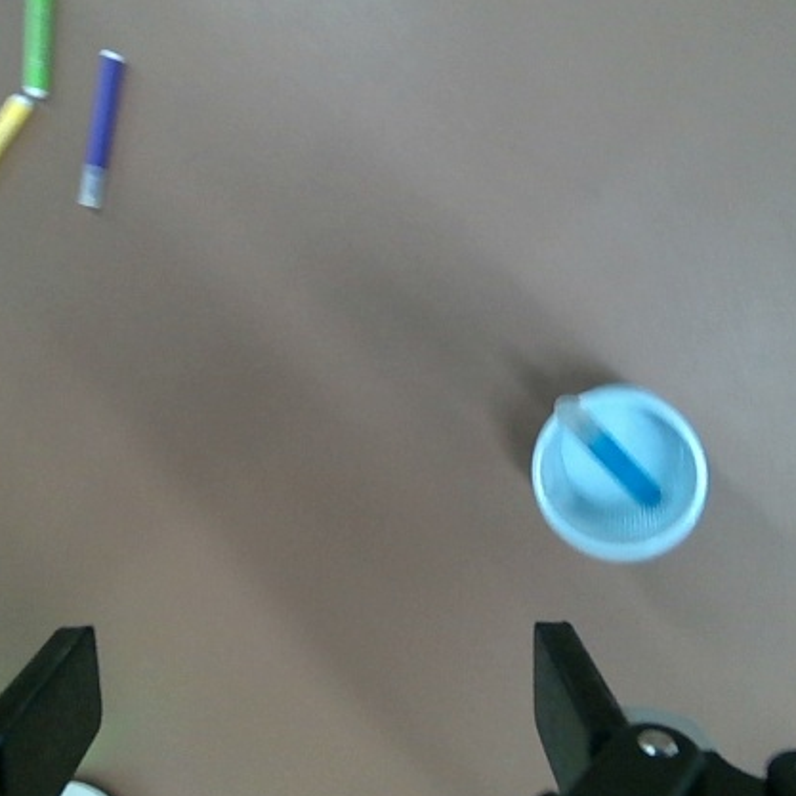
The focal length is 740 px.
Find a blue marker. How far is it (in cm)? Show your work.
Location: (107, 62)
Edges: (90, 206), (113, 51)
Apparent span = √((113 − 90)² + (206 − 51)²) = 157 px
Real span ≈ 13.2 cm
Depth = focal length × real span ÷ apparent span = 740 × 13.2 ÷ 157 = 62.2 cm
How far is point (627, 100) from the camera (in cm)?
47.9
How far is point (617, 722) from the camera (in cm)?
11.3
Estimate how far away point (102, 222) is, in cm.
64.2
